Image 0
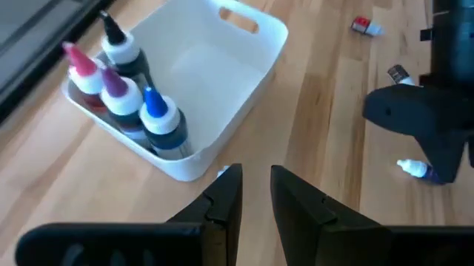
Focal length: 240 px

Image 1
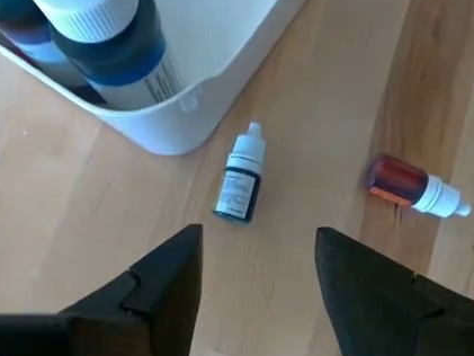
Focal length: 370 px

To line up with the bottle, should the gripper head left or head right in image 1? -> right
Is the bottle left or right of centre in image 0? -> left
